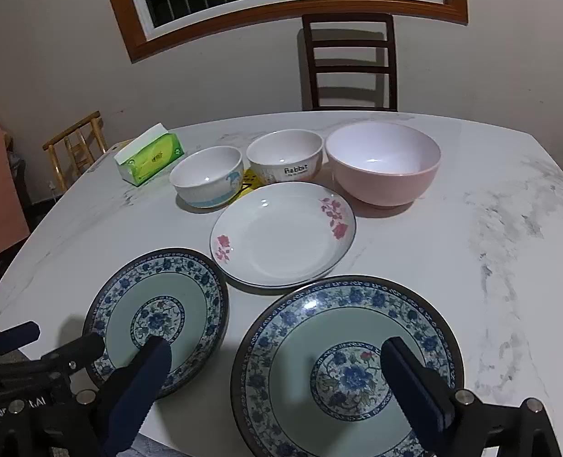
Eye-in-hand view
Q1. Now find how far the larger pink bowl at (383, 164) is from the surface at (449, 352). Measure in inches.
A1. Around 11.5 inches, point to point.

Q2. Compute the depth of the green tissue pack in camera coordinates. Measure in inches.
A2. The depth is 21.0 inches.

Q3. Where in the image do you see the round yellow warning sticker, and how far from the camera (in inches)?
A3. I don't see the round yellow warning sticker anywhere in the frame.

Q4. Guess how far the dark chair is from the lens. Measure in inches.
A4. Depth: 40.0 inches.

